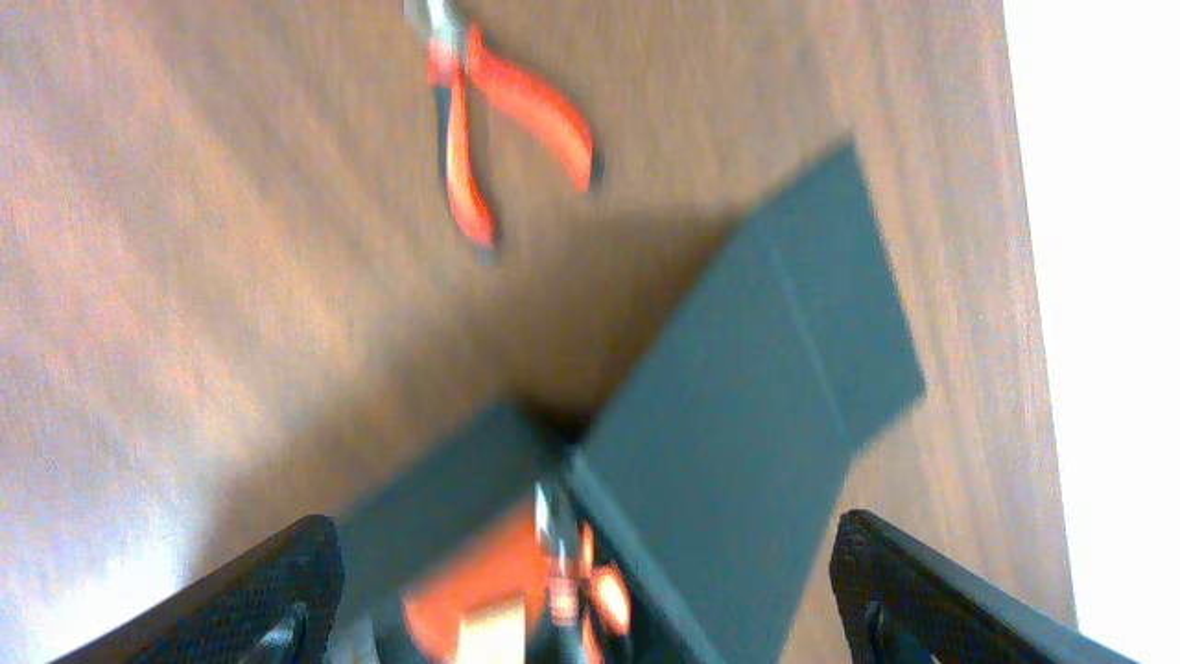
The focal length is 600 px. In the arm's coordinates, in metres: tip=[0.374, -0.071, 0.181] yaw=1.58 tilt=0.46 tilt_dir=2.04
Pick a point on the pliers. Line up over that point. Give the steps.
Pliers: pixel (461, 61)
Spot straight below the gripper: (411, 305)
Gap right in the image ~ 0.025 m
Gap up in the image ~ 0.102 m
Image right, in the arm's axes = (cos(yaw), sin(yaw)) = (cos(1.58), sin(1.58)) = (-0.009, 1.000)
Image up, in the arm's axes = (-sin(yaw), cos(yaw)) = (-1.000, -0.009)
Move = gap right * image right + gap up * image up = 0.025 * (-0.009, 1.000) + 0.102 * (-1.000, -0.009) = (-0.102, 0.024) m
Target = tip + move = (0.374, -0.071) + (-0.102, 0.024) = (0.272, -0.047) m
Length of the move = sqrt((-0.102)**2 + 0.024**2) = 0.105 m
Lined up before the move (within 0.02 m)? 0.105 >= 0.02, so no
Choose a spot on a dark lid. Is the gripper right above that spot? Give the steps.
Dark lid: pixel (777, 375)
Spot straight below the gripper: (411, 305)
Gap right in the image ~ 0.196 m
Gap up in the image ~ -0.052 m
Image right, in the arm's axes = (cos(yaw), sin(yaw)) = (cos(1.58), sin(1.58)) = (-0.009, 1.000)
Image up, in the arm's axes = (-sin(yaw), cos(yaw)) = (-1.000, -0.009)
Move = gap right * image right + gap up * image up = 0.196 * (-0.009, 1.000) + (-0.052) * (-1.000, -0.009) = (0.050, 0.196) m
Target = tip + move = (0.374, -0.071) + (0.050, 0.196) = (0.424, 0.125) m
Length of the move = sqrt(0.050**2 + 0.196**2) = 0.202 m
Lined up (within 0.02 m)? 0.202 >= 0.02, so no
